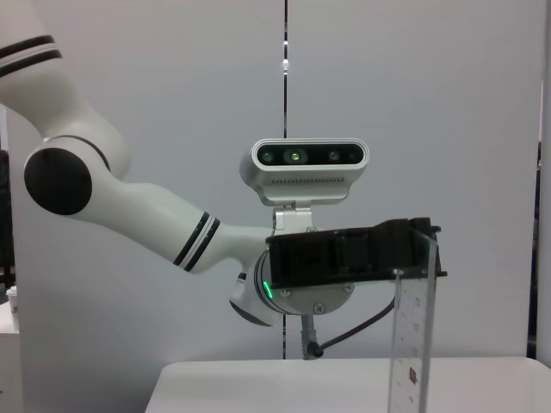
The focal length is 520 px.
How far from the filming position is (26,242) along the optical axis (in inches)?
31.37

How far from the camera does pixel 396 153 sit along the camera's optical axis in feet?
2.747

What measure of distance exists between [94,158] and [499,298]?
0.691m

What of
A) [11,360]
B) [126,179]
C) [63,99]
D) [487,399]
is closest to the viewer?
[63,99]

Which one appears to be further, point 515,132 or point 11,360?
point 11,360

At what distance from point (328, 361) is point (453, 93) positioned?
1.545 feet

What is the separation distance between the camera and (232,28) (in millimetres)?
794

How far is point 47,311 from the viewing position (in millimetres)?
811

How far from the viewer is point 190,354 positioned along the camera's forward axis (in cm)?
84.7

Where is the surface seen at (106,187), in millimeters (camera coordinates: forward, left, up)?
(470, 157, 19)

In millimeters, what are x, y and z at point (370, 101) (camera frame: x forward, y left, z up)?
(823, -140, 167)

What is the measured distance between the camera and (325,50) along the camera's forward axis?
807mm

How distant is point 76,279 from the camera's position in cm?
80.9

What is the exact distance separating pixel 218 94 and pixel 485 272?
522 millimetres

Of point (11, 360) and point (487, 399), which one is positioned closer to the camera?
point (487, 399)

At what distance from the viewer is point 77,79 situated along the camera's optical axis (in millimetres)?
789

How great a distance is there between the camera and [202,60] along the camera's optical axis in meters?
0.799

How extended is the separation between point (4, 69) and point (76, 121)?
73mm

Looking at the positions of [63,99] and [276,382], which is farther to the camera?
[276,382]

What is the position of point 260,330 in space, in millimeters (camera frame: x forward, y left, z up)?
(872, 35, -206)

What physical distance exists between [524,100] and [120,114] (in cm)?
63.3

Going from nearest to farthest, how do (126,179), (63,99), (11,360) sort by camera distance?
(63,99), (126,179), (11,360)

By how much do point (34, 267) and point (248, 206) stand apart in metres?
0.339
